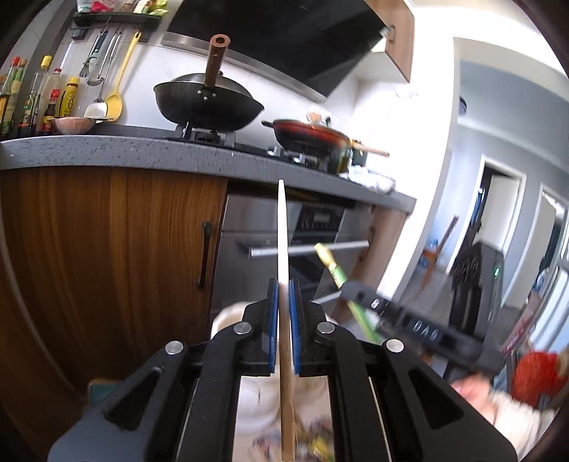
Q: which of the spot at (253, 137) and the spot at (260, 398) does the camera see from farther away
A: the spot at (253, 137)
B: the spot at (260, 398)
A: A
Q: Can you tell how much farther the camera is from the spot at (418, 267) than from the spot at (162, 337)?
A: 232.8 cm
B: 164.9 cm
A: A
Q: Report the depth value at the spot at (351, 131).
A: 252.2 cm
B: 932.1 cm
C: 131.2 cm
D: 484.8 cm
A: C
